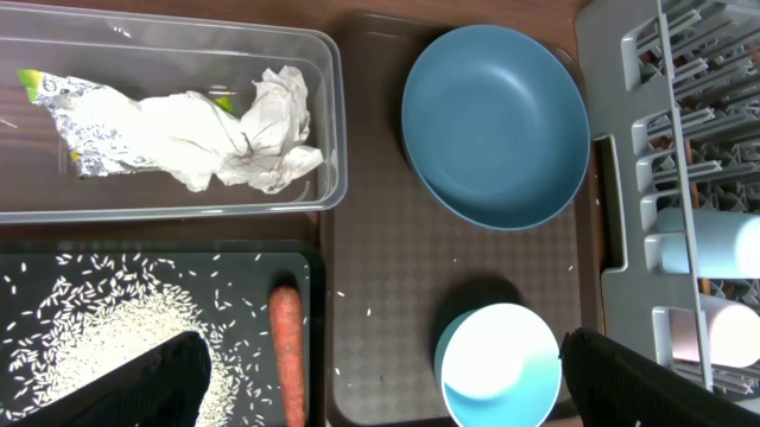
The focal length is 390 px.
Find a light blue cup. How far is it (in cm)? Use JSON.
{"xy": [496, 350], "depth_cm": 39.1}
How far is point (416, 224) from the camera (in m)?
0.388
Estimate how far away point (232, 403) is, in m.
0.329
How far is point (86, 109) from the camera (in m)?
0.293
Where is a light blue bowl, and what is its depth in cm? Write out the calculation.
Location: (494, 120)
Edge pixels: (422, 53), (569, 201)
Span in the image = sqrt((569 - 422)^2 + (201 - 53)^2) = 209 px
True span ≈ 20.5 cm
Depth = focal length * true span / span in the image = 390 * 20.5 / 209 = 38.3 cm
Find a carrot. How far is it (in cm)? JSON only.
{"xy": [283, 300], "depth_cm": 32.5}
